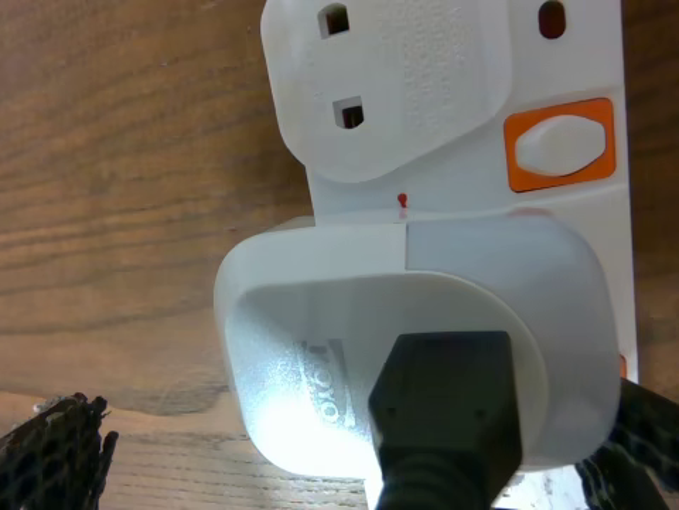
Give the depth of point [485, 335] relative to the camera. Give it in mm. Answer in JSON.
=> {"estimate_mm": 67}
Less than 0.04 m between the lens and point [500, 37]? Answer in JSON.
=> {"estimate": false}
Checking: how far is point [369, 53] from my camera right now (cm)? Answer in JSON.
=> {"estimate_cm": 9.1}
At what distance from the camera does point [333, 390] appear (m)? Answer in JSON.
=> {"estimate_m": 0.079}
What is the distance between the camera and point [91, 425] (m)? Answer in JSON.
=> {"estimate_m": 0.093}
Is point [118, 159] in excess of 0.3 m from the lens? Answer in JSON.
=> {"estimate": false}
